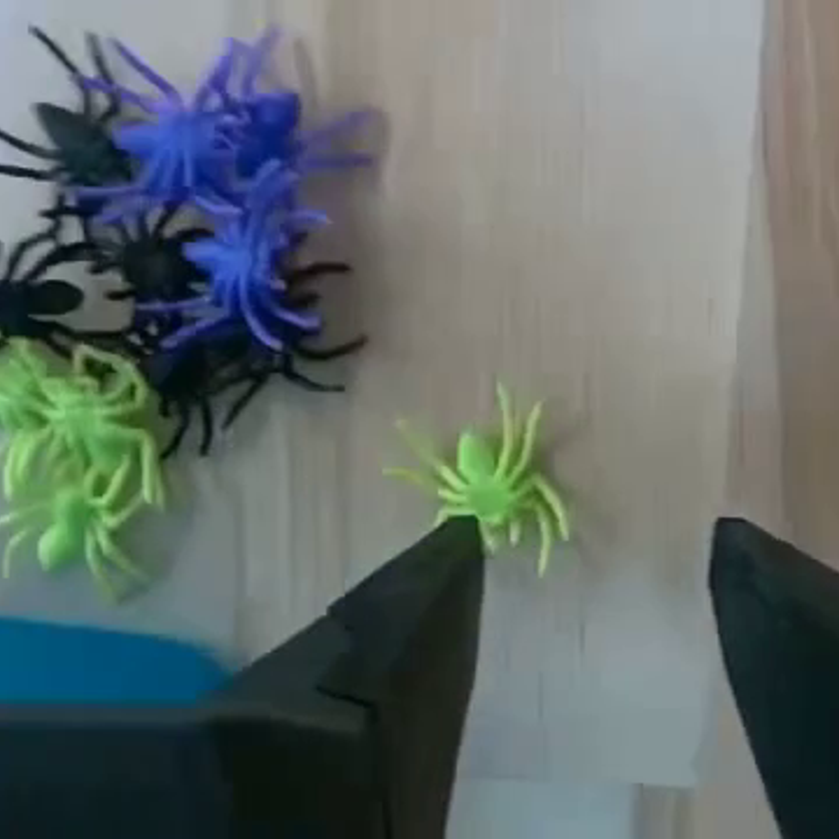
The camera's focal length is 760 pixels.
Q1. Which way, and how far, should the hand shift sideways to be centered on the black spider located at x=15, y=299?
A1. Left 9.6 cm.

Q2. What move in the plane perpendicular to the gripper's axis makes the tool tip face the purple spider located at x=182, y=143 head-on?
A2. Left 6.5 cm, up 5.7 cm.

Q3. find the forward offset of the black spider located at x=15, y=299 from the fingertips along the approach axis
A3. 2.7 cm.

Q4. Please tell me if, in the camera image, the end effector must shift up or down to be aimed at the black spider located at x=15, y=299.
A4. Up.

Q5. Tell me how far into the scene the purple spider located at x=182, y=143 sits, measured from the camera.
A5. 11.7 cm.

